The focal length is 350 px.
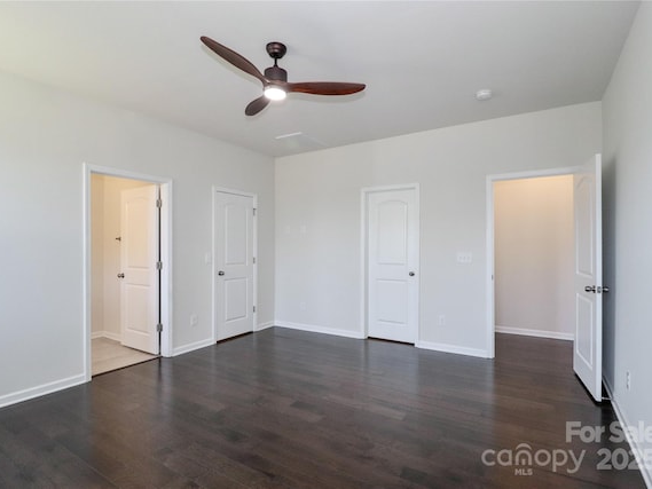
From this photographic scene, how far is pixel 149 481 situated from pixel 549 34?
146 inches

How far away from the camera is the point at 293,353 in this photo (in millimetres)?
4234

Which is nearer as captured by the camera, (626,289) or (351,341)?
(626,289)

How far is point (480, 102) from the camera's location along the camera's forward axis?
355cm

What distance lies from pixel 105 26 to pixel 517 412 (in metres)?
3.98

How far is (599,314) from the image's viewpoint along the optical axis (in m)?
2.87

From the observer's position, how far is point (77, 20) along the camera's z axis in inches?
85.9

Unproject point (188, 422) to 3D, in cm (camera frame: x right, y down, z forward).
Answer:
(-101, 130, 258)

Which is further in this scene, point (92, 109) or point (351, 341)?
point (351, 341)

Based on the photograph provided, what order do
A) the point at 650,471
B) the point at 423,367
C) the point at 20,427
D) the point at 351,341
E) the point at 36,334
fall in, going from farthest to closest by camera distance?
1. the point at 351,341
2. the point at 423,367
3. the point at 36,334
4. the point at 20,427
5. the point at 650,471

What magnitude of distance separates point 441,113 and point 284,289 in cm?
335

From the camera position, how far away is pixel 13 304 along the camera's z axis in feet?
9.38

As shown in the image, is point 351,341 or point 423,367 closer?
point 423,367

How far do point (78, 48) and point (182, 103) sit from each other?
3.42 ft

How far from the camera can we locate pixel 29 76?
2896 mm

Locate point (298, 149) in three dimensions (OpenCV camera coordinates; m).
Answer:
(-0.41, -1.39, 5.16)

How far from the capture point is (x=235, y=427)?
2.51 metres

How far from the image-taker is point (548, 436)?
95.1 inches

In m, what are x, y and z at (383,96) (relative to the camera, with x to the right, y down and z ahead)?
(0.54, -1.40, 3.38)

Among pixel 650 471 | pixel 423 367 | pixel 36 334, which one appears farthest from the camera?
pixel 423 367

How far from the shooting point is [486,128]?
412cm

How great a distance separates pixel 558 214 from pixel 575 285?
176cm

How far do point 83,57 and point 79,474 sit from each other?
282 cm
